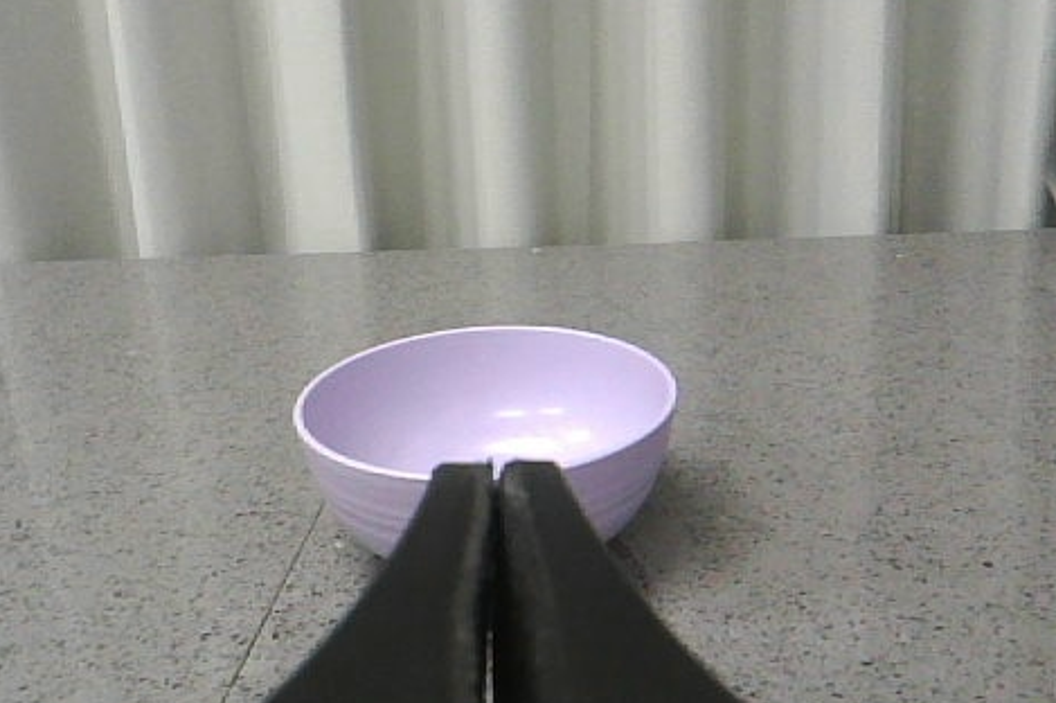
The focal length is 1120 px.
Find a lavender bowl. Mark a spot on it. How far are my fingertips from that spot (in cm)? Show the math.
Where the fingertips would meet: at (499, 543), depth ≈ 12.0 cm
Lavender bowl: at (496, 395), depth ≈ 44.4 cm
Forward = object depth − fingertip depth = 44.4 − 12.0 = 32.4 cm
Right of the fingertips ≈ -0.1 cm
Down from the fingertips ≈ 2.2 cm
Straight-line distance = √(forward² + right² + down²) = √(32.4² + (-0.1)² + 2.2²) = 32.5 cm
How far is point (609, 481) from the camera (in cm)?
34.1
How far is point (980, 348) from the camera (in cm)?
55.4
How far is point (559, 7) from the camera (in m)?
0.768
